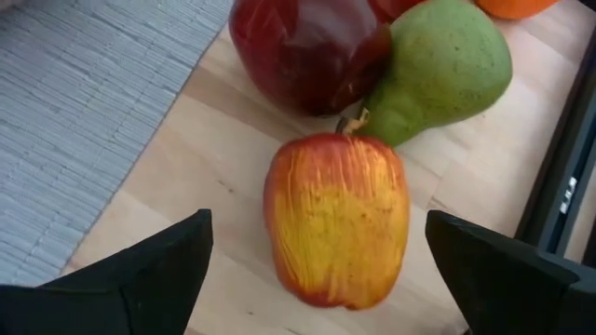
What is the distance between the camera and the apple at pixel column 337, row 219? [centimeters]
13.0 cm
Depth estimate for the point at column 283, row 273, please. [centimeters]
13.8 cm
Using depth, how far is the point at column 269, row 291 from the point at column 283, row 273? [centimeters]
5.1 cm
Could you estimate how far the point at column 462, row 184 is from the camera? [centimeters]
21.6 cm
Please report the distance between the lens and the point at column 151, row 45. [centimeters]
19.9 cm
